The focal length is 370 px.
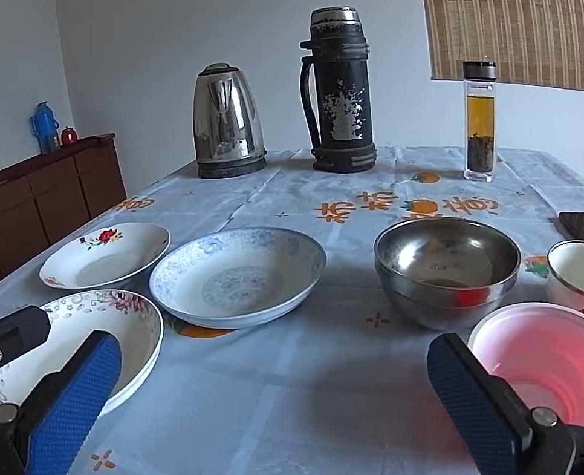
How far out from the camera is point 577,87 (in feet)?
4.857

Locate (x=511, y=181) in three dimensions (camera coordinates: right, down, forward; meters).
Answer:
(0.421, -0.104, 0.615)

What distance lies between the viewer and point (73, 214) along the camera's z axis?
84.49 inches

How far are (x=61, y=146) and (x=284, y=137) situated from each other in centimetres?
161.5

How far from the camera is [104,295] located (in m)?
0.337

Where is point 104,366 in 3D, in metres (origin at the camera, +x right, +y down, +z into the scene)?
(-0.056, 0.040, 0.097)

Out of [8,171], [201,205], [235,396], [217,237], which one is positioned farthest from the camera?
[8,171]

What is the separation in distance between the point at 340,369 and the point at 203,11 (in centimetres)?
224.8

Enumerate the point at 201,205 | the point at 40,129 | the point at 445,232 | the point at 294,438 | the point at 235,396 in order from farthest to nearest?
the point at 40,129 → the point at 201,205 → the point at 445,232 → the point at 235,396 → the point at 294,438

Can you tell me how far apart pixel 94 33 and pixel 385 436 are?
115.23 inches

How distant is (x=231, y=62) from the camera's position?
199.4 centimetres

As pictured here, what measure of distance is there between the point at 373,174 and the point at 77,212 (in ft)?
7.107

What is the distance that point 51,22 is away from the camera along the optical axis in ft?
6.944

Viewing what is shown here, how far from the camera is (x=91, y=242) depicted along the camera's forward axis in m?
0.480

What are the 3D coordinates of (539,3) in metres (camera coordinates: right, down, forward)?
(1.361, -1.233, 1.368)

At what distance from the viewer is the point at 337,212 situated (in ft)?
1.799

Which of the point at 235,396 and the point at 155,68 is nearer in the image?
the point at 235,396

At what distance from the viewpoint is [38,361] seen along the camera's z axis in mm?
275

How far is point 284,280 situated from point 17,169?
2.330 metres

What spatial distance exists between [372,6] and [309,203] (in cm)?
161.2

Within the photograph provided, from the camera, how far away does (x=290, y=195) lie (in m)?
0.635

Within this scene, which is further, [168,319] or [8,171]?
[8,171]
